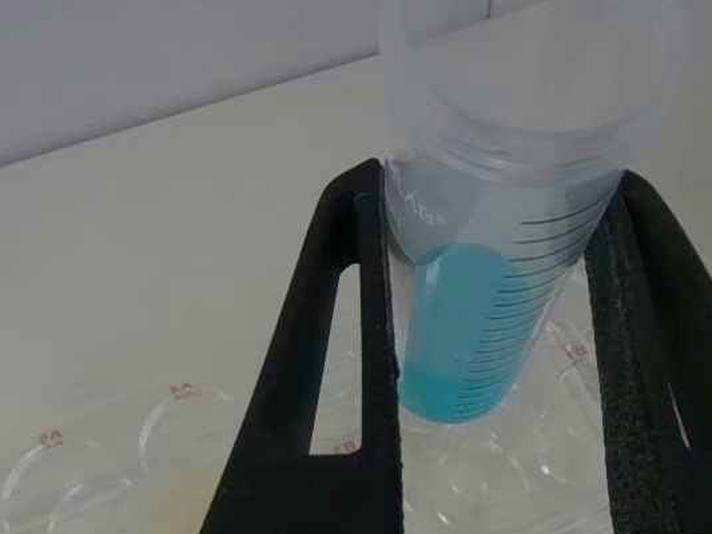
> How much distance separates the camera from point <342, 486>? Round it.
8 centimeters
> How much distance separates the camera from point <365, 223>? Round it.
12 centimeters
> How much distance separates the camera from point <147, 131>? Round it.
42 centimeters
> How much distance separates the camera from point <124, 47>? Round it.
39 centimeters
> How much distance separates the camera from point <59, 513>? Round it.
31 centimeters
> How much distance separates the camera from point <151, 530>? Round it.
30 centimeters
